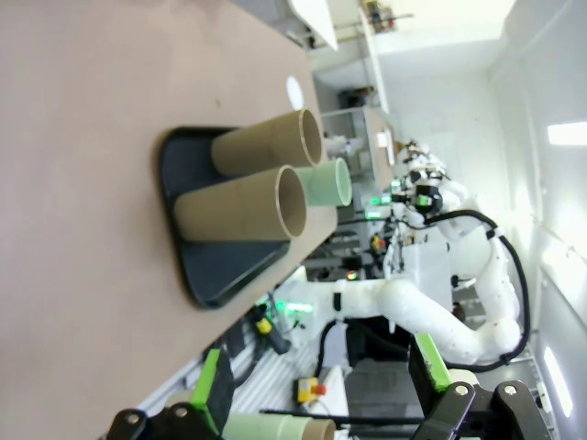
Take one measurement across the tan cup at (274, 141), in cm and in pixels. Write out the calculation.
Physical size: about 17.2 cm
Edge pixels: (211, 150), (321, 135)
Apparent size = sqrt((321 - 211)^2 + (150 - 135)^2) = 111 px
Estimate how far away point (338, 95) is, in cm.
423.4
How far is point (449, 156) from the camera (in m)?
4.54
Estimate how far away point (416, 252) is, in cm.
235.6
